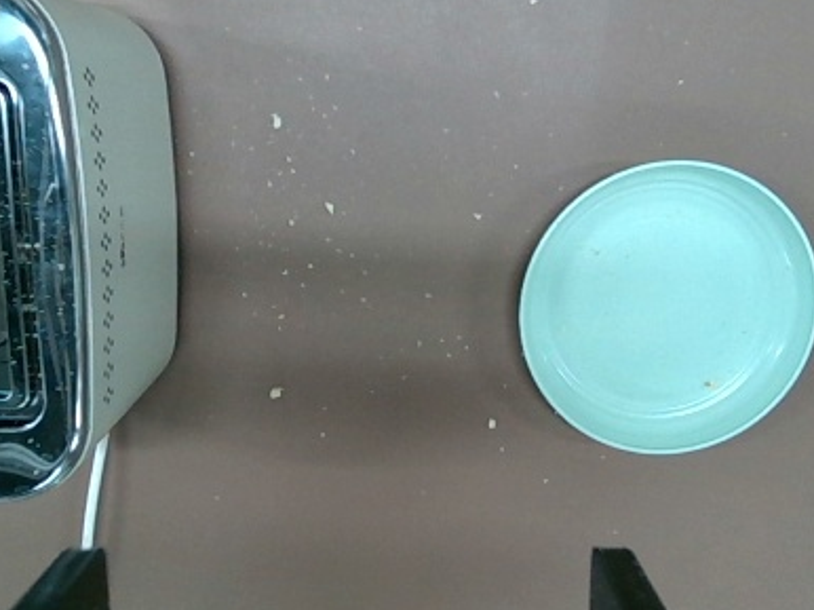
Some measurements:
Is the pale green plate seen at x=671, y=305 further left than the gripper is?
No
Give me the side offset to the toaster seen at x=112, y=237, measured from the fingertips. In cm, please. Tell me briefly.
Something like 13.5 cm to the left.
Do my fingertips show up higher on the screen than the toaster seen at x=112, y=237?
No.
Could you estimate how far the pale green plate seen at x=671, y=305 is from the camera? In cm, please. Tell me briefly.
I'd estimate 54.9 cm.
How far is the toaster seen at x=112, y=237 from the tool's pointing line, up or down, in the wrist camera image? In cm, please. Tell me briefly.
Estimate: 5.0 cm up.
